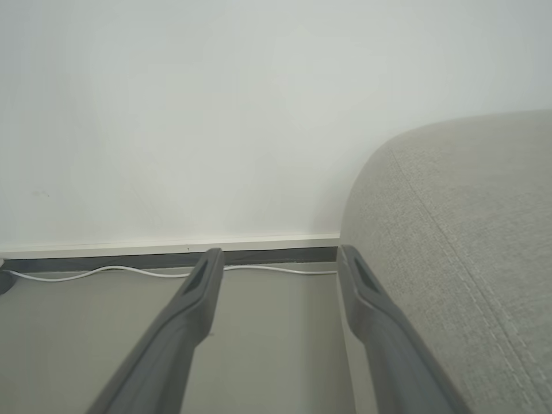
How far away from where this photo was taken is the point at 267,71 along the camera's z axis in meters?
0.41

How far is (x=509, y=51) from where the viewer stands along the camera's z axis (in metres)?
0.39

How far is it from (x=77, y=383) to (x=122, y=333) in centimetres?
10.0

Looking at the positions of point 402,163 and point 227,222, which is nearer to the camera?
point 402,163

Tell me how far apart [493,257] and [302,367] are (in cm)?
37.4

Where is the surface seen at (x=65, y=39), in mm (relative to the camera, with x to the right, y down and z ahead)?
(-290, -230, 397)

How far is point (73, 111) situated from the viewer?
0.46 meters

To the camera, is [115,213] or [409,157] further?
[115,213]

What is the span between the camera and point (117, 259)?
641mm

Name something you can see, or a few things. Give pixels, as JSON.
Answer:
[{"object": "white cable", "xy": [121, 268]}]

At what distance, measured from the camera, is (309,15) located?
0.38 m

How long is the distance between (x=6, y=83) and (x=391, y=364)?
615mm

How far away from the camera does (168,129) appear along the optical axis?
467 mm

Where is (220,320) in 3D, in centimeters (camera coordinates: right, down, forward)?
(-10.5, 21.2, 51.7)

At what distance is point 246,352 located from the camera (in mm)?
461

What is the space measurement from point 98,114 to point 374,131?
1.430ft

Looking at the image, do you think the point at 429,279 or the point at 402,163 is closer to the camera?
the point at 429,279

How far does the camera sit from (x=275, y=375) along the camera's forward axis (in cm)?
42.5
